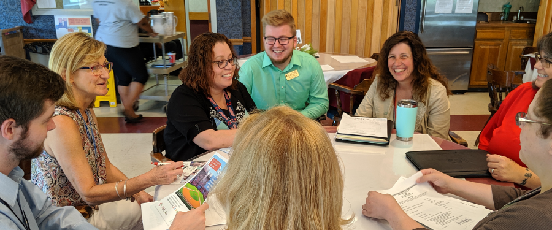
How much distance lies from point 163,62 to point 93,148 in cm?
373

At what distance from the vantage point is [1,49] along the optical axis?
17.7ft

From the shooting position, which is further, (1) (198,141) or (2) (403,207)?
(1) (198,141)

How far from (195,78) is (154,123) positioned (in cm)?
289

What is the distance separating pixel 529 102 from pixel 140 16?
407 centimetres

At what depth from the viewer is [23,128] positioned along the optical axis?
1.08 meters

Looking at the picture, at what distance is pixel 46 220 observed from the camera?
125 centimetres

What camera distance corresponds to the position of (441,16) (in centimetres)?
571

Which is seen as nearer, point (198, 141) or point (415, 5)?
point (198, 141)

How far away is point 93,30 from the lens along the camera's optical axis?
5.86 m

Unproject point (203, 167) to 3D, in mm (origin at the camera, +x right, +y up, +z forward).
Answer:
(-252, -184, 1354)

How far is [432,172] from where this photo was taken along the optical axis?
1385 mm

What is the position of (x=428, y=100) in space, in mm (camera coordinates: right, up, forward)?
(877, 85, 2230)

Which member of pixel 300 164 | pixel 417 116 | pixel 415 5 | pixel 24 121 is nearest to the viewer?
pixel 300 164

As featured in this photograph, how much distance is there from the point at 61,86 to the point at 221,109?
96cm

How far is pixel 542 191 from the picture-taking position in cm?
105

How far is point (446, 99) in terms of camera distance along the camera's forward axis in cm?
223

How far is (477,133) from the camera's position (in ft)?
14.0

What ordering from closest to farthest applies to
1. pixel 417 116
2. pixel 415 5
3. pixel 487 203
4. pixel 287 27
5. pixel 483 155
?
pixel 487 203 < pixel 483 155 < pixel 417 116 < pixel 287 27 < pixel 415 5

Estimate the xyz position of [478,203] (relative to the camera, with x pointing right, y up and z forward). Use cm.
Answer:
(69, -30, 133)

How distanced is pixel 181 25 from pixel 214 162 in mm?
6303

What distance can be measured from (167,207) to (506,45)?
6.28m

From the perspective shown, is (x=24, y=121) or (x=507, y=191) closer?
(x=24, y=121)
